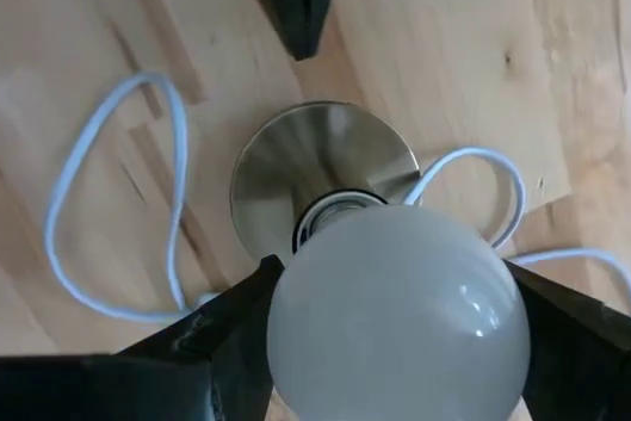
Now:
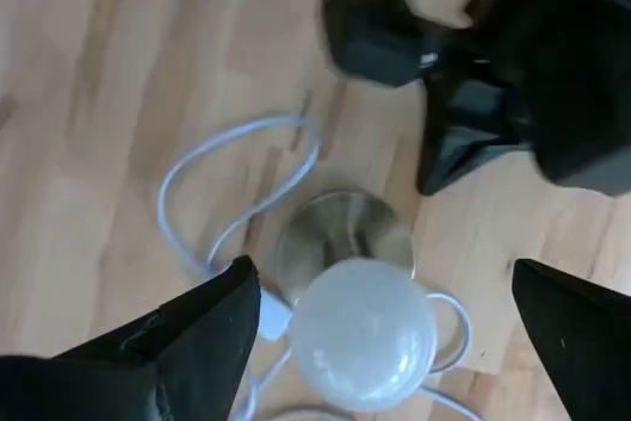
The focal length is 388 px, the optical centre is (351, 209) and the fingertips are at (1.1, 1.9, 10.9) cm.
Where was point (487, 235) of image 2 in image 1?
[452, 33]
